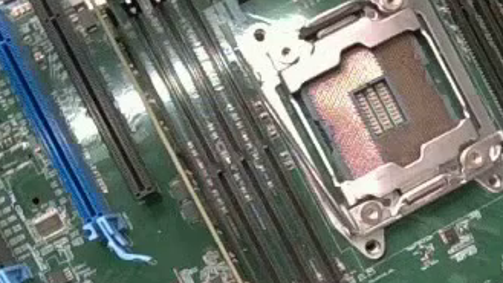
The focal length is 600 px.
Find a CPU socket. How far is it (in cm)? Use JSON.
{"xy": [372, 98], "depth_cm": 23.7}
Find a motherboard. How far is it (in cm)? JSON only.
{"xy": [104, 225], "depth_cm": 21.8}
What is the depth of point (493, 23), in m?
0.238
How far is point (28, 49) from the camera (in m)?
0.232
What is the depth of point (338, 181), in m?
0.235
